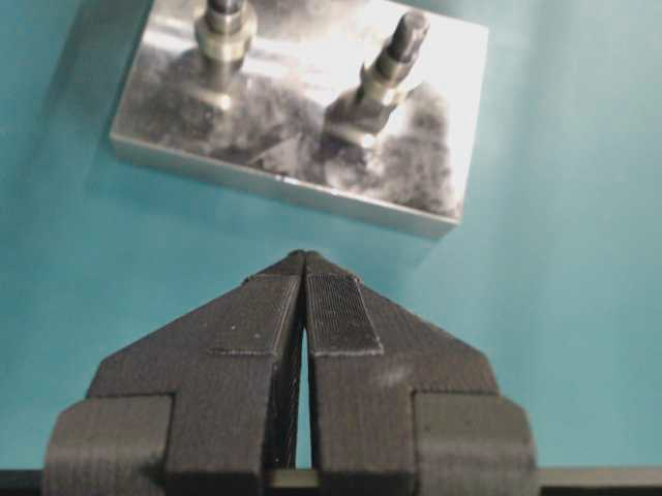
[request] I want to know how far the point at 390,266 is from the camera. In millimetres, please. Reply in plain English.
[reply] The point at 390,266 sits 287mm from the camera.
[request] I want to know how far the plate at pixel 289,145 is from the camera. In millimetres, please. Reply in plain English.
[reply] The plate at pixel 289,145 sits 272mm from the camera.
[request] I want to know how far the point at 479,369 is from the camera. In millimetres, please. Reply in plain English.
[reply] The point at 479,369 sits 83mm from the camera.
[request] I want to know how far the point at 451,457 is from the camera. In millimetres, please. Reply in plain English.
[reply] The point at 451,457 sits 72mm from the camera.
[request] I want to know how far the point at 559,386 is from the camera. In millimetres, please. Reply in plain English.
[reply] The point at 559,386 sits 283mm from the camera.
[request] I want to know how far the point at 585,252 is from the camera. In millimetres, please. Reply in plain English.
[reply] The point at 585,252 sits 304mm from the camera.
